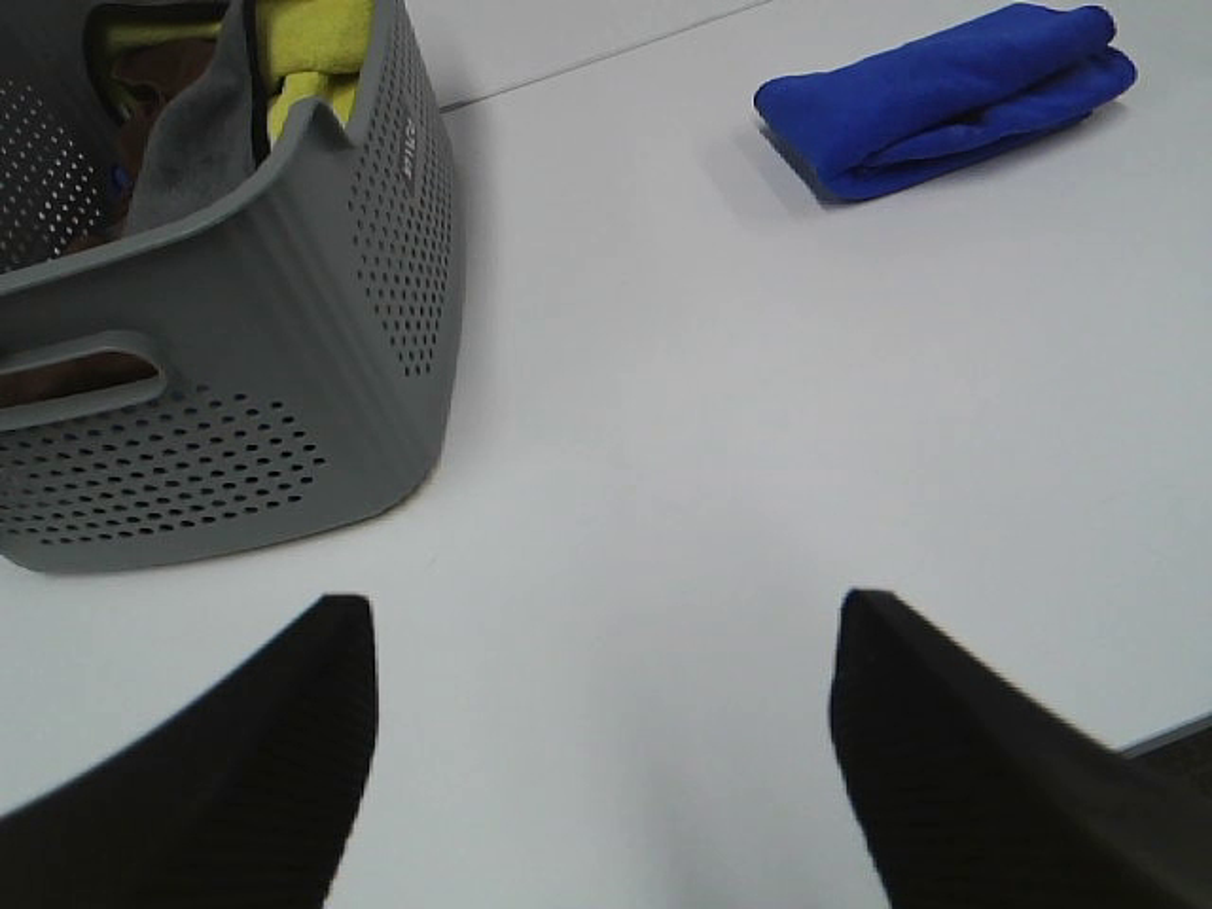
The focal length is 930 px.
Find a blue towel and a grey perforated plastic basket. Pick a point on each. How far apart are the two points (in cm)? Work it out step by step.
Blue towel: pixel (881, 124), depth: about 51.2 cm
Grey perforated plastic basket: pixel (292, 311), depth: about 35.4 cm
Offset across the image: about 29.4 cm
Depth offset = 51.2 - 35.4 = 15.8 cm
Straight-line distance = sqrt(offset across the image^2 + depth offset^2) = sqrt(29.4^2 + 15.8^2) = 33.4 cm
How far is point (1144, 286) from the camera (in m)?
0.47
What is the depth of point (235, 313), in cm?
34.0
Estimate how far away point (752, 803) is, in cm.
34.6
